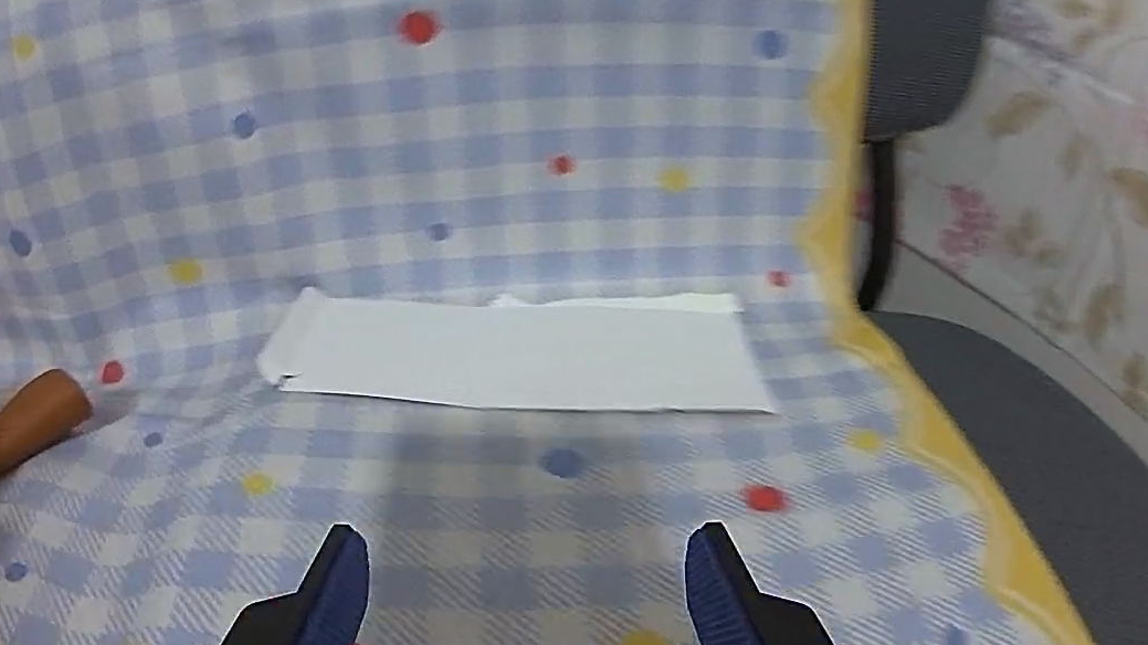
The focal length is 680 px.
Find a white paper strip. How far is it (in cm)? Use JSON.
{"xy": [654, 352], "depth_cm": 29.9}
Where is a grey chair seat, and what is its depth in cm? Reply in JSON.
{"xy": [1015, 422], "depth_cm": 24.2}
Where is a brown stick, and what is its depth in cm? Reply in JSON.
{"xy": [46, 408], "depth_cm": 22.2}
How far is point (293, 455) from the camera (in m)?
0.23
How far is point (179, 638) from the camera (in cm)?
16.6
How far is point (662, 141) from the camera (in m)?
0.30
